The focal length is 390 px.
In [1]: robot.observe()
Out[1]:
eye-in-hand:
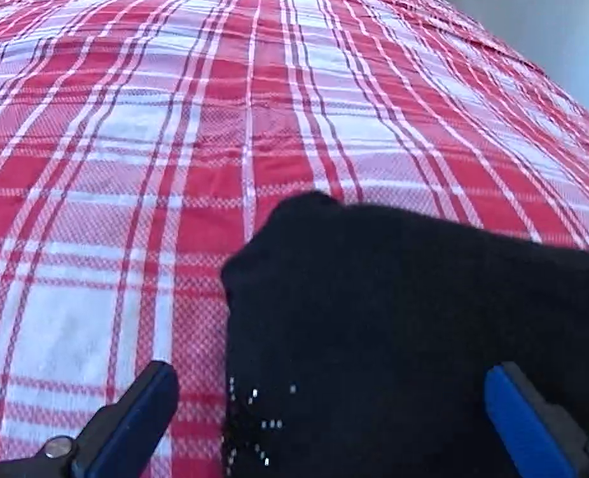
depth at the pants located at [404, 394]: 4.3 inches.
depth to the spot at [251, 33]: 16.0 inches.
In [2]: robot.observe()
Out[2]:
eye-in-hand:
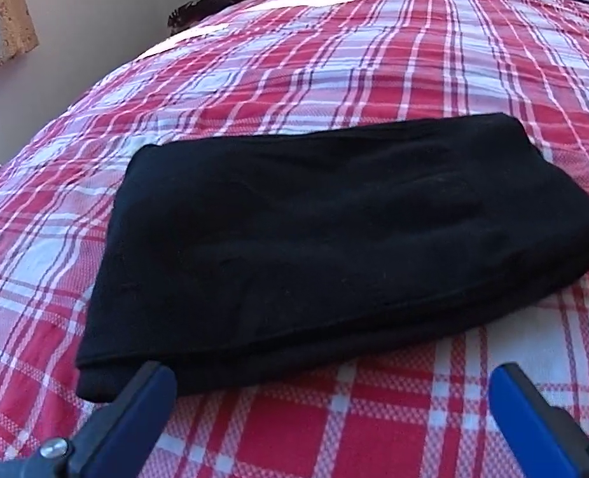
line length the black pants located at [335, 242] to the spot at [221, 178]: 2.9 inches.
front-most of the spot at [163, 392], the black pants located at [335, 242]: The spot at [163, 392].
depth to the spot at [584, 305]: 6.4 inches.
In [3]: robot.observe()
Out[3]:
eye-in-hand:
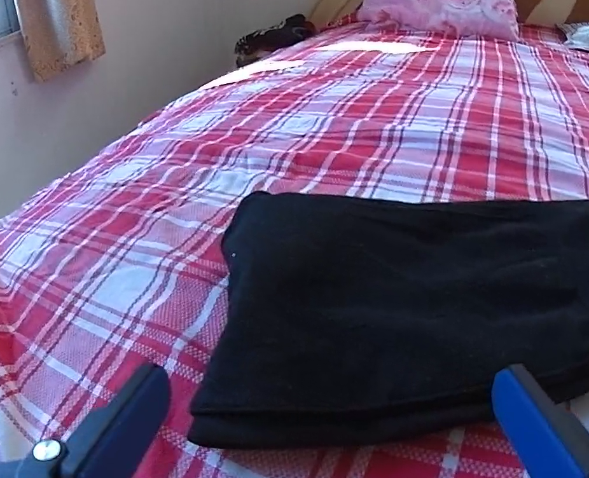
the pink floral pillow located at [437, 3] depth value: 41.1 inches.
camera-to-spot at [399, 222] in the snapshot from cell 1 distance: 5.6 inches.
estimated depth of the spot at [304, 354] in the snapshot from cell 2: 6.1 inches.
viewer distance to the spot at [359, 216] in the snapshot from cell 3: 9.4 inches.
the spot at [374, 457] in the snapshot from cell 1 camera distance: 4.0 inches.
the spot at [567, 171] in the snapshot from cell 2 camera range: 9.6 inches.
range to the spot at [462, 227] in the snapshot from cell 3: 9.3 inches.
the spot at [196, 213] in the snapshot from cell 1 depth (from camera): 7.8 inches.
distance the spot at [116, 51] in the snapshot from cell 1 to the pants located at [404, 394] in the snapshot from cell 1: 14.4 inches.
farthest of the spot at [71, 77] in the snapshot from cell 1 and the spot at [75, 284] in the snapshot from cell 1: The spot at [71, 77] in the snapshot from cell 1.
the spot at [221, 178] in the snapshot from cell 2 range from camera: 8.3 inches.
